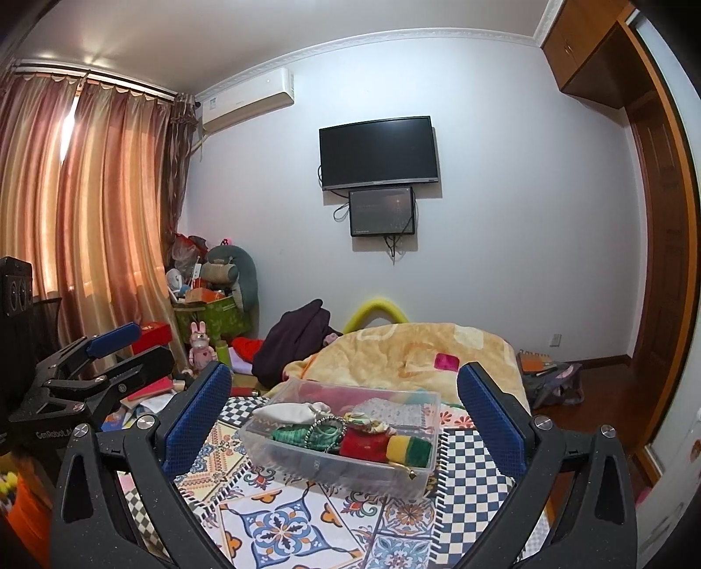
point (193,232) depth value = 2.112 m.
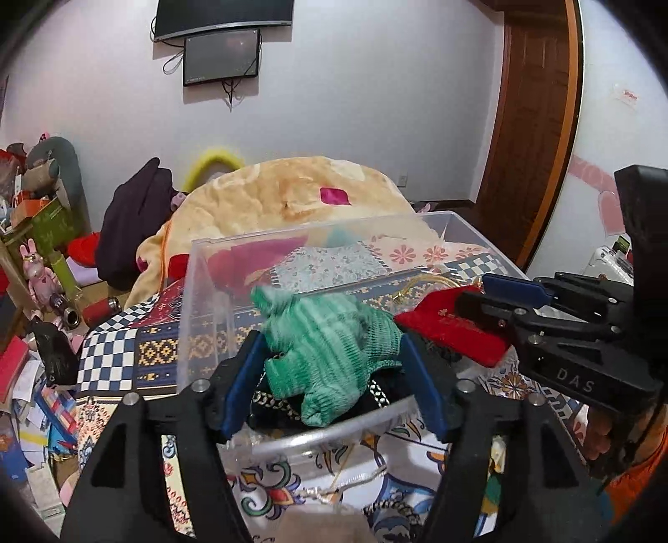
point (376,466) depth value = 0.133 m.
